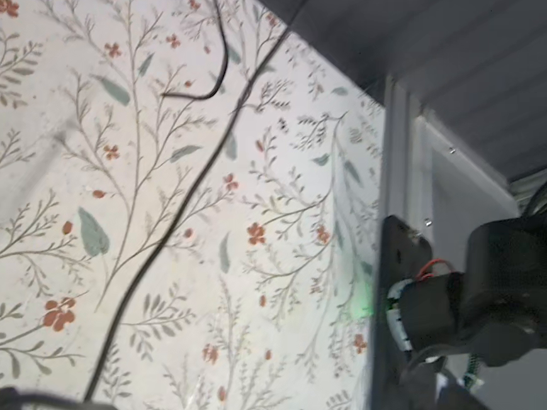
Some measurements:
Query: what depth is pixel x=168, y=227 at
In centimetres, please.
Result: 30.7 centimetres
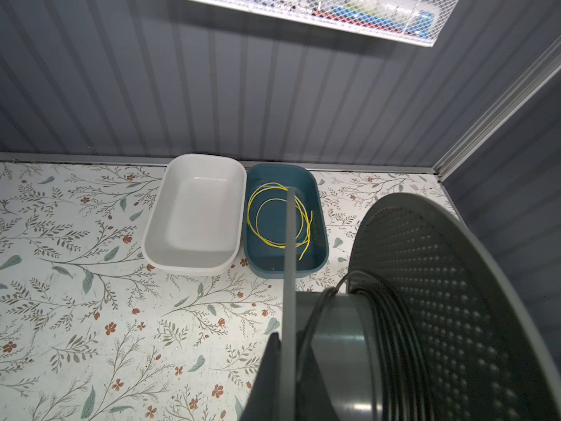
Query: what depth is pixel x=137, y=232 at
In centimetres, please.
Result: 48.0 centimetres
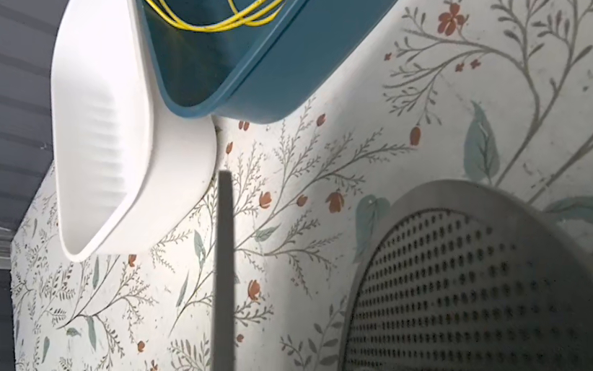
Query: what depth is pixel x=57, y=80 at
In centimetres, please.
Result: 45.0 centimetres
